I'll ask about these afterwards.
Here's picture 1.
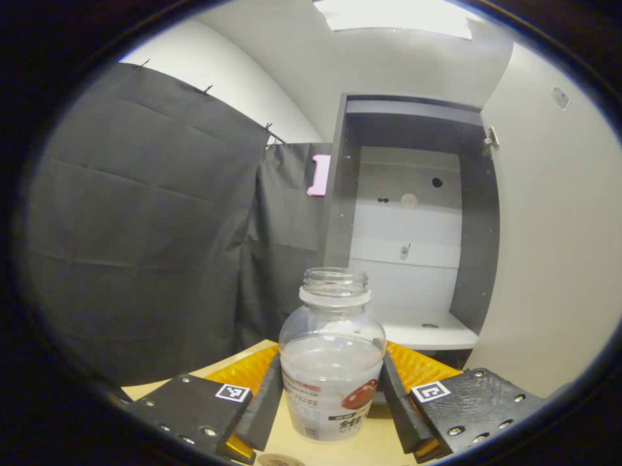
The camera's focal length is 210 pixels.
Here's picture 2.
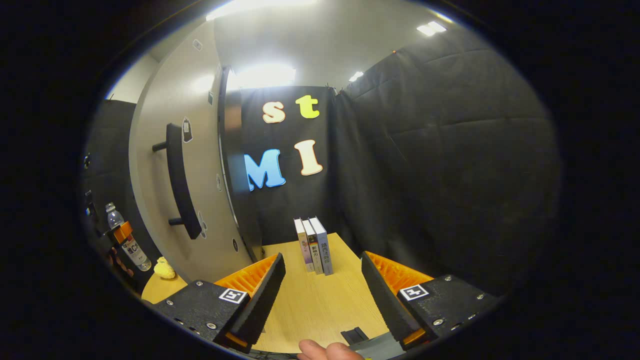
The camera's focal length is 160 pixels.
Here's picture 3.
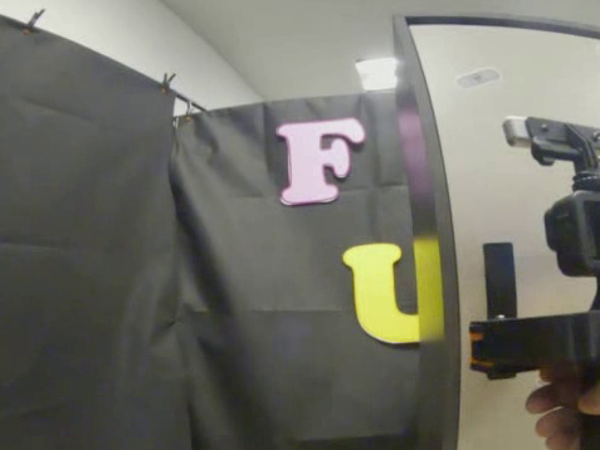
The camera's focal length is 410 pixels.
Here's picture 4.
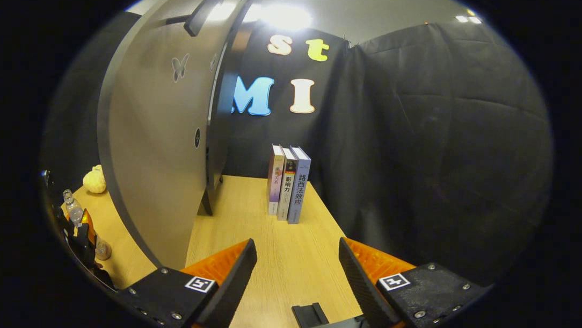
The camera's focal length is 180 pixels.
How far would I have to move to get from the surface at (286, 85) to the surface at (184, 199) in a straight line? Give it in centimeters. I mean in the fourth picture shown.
100 centimetres
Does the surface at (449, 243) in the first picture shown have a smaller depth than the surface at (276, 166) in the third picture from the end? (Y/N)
Y
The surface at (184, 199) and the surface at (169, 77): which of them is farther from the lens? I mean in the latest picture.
the surface at (184, 199)
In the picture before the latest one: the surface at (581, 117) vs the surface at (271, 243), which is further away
the surface at (271, 243)
